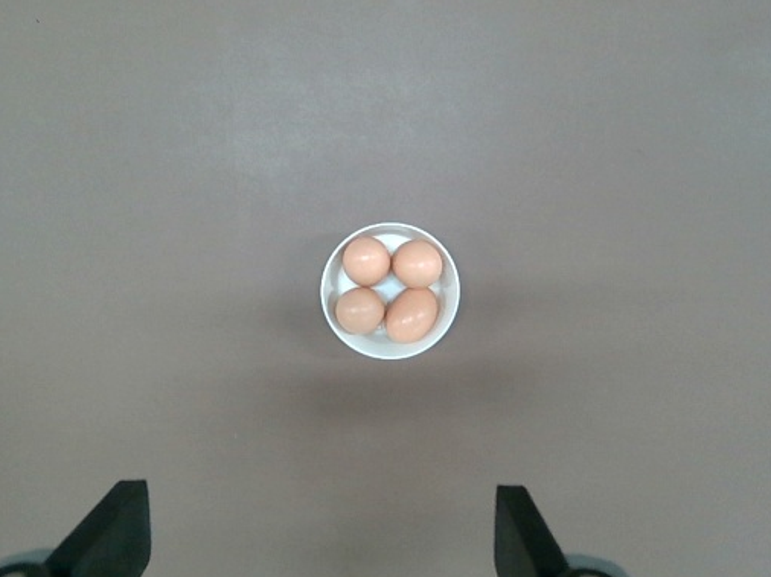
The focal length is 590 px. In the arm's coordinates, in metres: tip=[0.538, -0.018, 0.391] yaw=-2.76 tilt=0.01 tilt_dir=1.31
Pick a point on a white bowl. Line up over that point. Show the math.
White bowl: at (331, 297)
Spot straight below the gripper: (352, 302)
Offset right in the image ≈ -0.020 m
Offset up in the image ≈ 0.002 m
Image right, in the arm's axes = (cos(yaw), sin(yaw)) = (cos(-2.76), sin(-2.76)) = (-0.928, -0.372)
Image up, in the arm's axes = (-sin(yaw), cos(yaw)) = (0.372, -0.928)
Move = offset right * image right + offset up * image up = -0.020 * (-0.928, -0.372) + 0.002 * (0.372, -0.928) = (0.019, 0.006) m
Target = tip + move = (0.538, -0.018) + (0.019, 0.006) = (0.557, -0.012) m
Distance to move = sqrt(0.019^2 + 0.006^2) = 0.01992 m
Already lined up (within 0.02 m)? 0.01992 < 0.02, so yes
